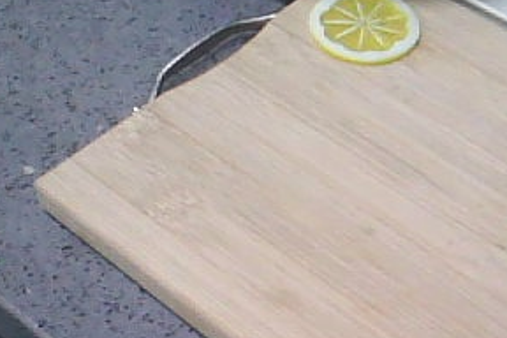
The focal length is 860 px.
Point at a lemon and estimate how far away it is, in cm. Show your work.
Pixel: (363, 25)
Edge pixels: (310, 26), (419, 26)
Size in the image = 419 - 310 = 109 px
Physical size ≈ 5.7 cm
Distance = focal length * physical size / size in the image = 860 * 5.7 / 109 = 45.0 cm
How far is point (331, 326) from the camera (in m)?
0.341
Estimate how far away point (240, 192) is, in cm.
38.0
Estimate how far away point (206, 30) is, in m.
0.470
